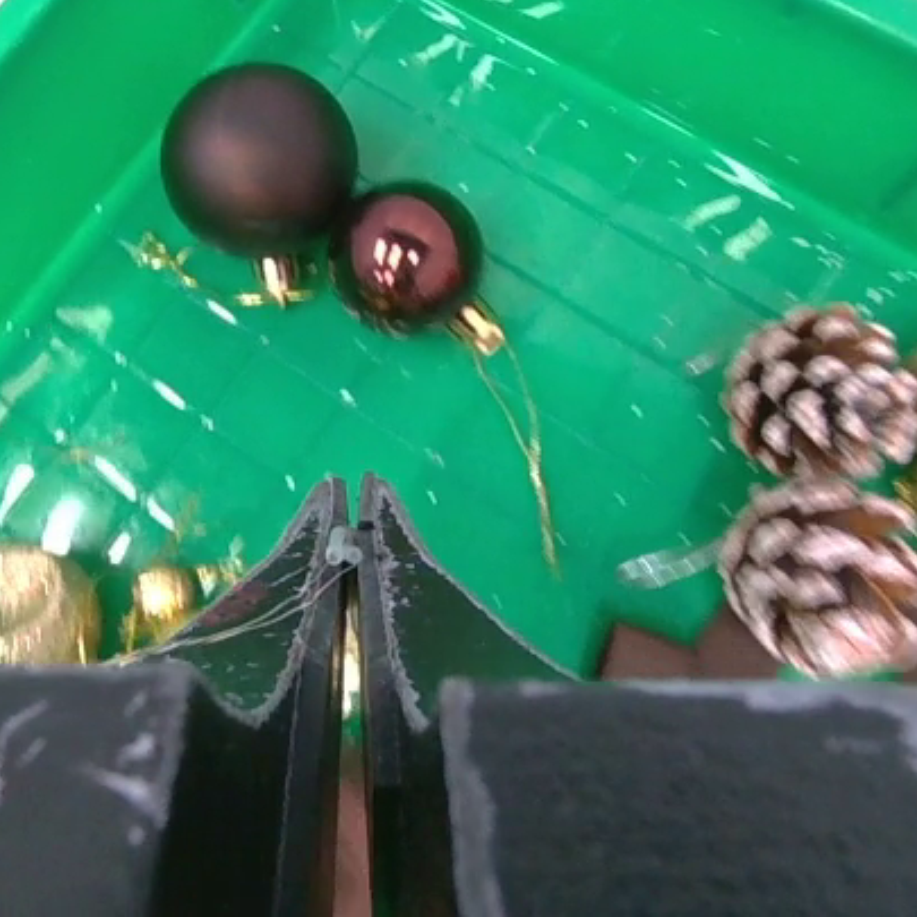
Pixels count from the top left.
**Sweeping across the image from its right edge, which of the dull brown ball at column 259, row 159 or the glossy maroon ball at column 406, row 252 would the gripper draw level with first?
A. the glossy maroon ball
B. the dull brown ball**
A

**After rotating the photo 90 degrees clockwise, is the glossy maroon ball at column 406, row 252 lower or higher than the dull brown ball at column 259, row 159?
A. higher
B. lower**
B

